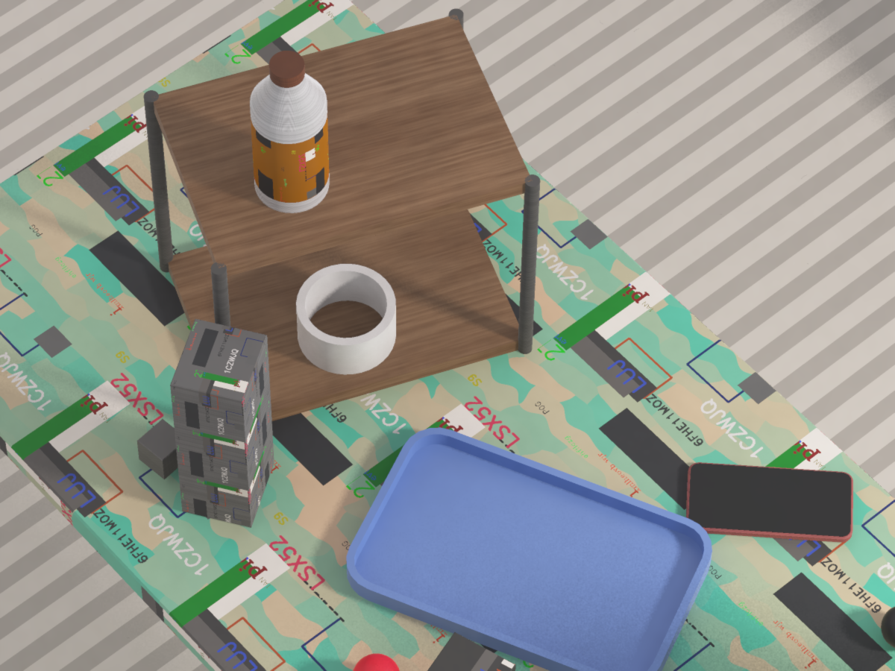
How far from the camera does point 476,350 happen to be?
3.449m

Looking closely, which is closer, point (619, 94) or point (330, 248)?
point (330, 248)

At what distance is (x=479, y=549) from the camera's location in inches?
131.53

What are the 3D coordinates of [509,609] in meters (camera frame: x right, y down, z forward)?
(0.056, 0.245, 3.305)

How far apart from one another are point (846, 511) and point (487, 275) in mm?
414

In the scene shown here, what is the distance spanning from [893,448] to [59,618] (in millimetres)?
978

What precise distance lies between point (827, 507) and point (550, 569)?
0.261 meters

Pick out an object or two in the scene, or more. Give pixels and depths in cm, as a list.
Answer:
- bottle [289, 136]: 314.3 cm
- tray [527, 558]: 333.6 cm

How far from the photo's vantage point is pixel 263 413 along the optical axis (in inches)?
129.51

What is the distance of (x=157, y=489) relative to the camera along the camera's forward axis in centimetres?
337.8

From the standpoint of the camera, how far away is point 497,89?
4.575 metres

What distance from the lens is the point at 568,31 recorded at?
4628 mm

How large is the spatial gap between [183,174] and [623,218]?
1.287 metres

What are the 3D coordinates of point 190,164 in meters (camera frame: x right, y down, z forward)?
(-0.227, -0.151, 3.262)

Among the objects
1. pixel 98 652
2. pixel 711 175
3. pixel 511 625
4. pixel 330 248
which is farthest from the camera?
pixel 711 175

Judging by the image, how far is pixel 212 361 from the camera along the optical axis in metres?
3.207

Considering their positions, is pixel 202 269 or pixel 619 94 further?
pixel 619 94

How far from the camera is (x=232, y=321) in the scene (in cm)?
346.6
